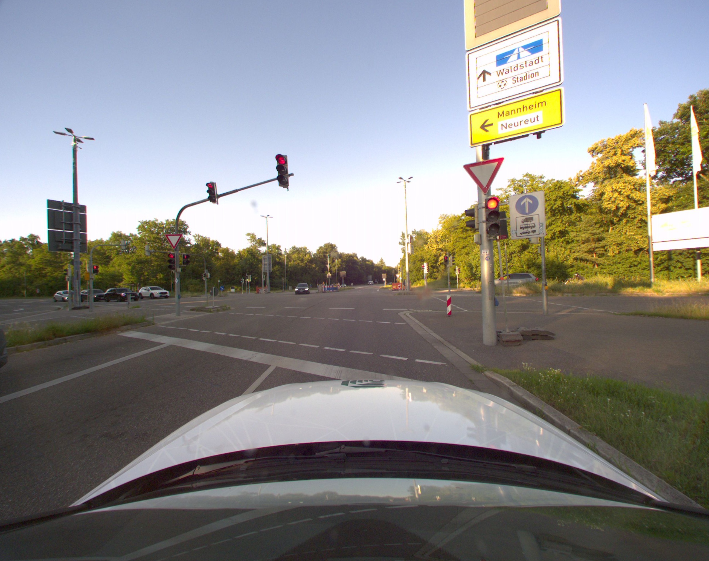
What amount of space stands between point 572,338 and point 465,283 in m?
41.1

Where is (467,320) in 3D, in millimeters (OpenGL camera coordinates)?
(3763, -1404, -9206)

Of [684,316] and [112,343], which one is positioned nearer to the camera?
[112,343]

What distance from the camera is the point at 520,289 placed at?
1792cm

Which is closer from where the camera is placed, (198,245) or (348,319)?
(348,319)

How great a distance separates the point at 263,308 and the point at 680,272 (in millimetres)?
42144

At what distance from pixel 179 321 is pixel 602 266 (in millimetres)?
45088

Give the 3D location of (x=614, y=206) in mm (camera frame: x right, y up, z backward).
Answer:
(30655, 8528, -31936)

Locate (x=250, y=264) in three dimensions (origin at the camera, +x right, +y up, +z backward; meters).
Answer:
(-27.24, 3.58, -66.15)

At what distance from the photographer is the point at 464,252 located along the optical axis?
163 ft

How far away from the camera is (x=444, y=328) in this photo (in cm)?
787

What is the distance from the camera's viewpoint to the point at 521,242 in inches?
1484

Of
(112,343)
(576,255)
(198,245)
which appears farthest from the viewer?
(198,245)

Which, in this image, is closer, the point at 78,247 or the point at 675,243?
the point at 675,243

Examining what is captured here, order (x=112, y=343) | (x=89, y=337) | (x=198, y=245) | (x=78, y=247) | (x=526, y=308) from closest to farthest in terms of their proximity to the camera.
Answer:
(x=112, y=343) → (x=89, y=337) → (x=526, y=308) → (x=78, y=247) → (x=198, y=245)

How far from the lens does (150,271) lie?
206 ft

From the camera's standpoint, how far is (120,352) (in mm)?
6109

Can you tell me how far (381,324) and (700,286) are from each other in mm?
19660

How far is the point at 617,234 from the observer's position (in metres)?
33.8

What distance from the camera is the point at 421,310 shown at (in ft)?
40.2

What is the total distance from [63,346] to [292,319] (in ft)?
20.5

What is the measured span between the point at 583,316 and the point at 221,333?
11.7 metres

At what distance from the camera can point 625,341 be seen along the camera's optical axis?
5.44m
